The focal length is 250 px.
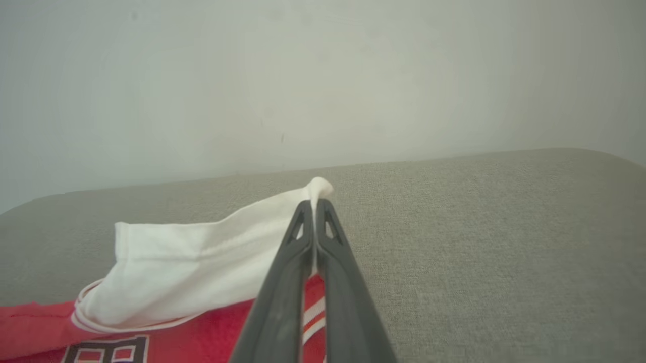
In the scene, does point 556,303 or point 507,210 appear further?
point 507,210

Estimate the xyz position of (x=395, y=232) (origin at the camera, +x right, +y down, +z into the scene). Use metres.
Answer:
(0.065, 0.029, 0.224)

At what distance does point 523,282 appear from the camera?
0.167 metres

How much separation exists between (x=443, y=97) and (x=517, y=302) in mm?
360

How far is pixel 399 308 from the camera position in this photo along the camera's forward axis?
0.166 meters

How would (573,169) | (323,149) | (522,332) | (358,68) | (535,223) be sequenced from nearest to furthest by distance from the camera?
(522,332), (535,223), (573,169), (358,68), (323,149)

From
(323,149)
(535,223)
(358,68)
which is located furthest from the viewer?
(323,149)

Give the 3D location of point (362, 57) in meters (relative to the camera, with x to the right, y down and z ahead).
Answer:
(0.062, -0.228, 0.393)

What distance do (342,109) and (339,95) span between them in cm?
2.4

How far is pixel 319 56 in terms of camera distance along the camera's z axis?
1.305ft

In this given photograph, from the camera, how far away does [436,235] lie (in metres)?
0.212

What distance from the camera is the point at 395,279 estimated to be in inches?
7.28

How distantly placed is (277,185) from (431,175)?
0.203 meters

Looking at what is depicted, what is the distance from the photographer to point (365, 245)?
0.216 meters

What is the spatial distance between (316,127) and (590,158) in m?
0.396

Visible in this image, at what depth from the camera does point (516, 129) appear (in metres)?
0.429

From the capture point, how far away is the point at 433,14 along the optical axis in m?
0.353

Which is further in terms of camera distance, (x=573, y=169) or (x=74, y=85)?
(x=74, y=85)

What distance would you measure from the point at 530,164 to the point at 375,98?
24.6 cm

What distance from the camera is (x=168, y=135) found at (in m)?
0.493

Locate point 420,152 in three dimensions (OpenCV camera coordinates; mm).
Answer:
(182, -90, 468)

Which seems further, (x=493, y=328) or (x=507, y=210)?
(x=507, y=210)

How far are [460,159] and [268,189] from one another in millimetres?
269
